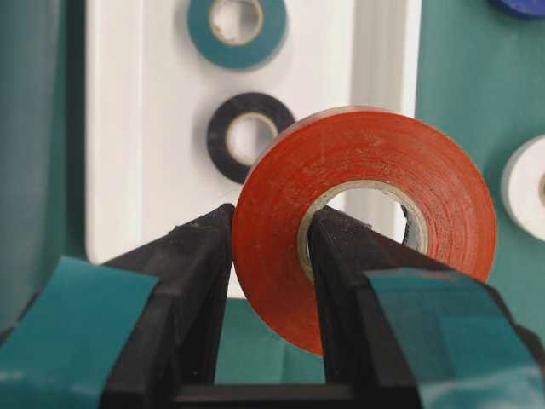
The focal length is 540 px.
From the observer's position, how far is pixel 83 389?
2.56 inches

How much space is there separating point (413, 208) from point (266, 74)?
0.284m

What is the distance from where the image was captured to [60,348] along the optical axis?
0.070 m

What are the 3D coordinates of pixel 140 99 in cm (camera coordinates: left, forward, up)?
(9.6, 41.7, 7.8)

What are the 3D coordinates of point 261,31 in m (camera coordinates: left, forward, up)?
(0.003, 0.385, 0.120)

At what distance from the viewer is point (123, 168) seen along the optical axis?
405mm

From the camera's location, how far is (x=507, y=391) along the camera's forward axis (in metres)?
0.064

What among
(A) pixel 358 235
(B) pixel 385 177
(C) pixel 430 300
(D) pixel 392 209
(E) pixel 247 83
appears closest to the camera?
(C) pixel 430 300

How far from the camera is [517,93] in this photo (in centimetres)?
38.7

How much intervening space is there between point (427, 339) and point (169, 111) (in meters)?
0.368

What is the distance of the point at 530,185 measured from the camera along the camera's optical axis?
376mm

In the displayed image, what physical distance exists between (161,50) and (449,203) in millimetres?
322

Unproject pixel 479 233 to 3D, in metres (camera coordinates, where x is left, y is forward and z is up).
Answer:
(-0.056, 0.142, -0.009)

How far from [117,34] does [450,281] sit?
0.362 meters

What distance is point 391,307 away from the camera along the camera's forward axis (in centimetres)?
8.0

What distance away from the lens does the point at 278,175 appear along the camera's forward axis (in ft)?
0.468

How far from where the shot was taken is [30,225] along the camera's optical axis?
0.420 metres

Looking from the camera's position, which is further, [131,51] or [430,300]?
[131,51]

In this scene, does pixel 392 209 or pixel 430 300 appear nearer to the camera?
pixel 430 300

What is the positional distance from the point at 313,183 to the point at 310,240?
0.049 feet

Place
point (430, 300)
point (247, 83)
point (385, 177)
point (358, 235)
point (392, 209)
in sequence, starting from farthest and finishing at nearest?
point (247, 83)
point (392, 209)
point (385, 177)
point (358, 235)
point (430, 300)

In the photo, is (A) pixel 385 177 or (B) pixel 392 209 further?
(B) pixel 392 209
